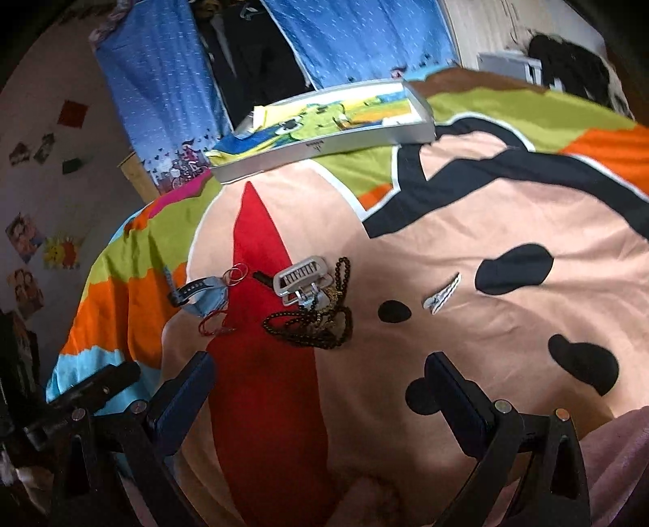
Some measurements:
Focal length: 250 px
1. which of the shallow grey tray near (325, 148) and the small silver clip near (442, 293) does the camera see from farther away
shallow grey tray
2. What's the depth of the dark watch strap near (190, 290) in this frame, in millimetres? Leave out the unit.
273
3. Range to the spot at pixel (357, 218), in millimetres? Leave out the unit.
304
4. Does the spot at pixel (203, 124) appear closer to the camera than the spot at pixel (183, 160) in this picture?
yes
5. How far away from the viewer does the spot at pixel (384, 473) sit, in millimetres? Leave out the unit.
129
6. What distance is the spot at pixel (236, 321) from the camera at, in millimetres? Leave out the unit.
287
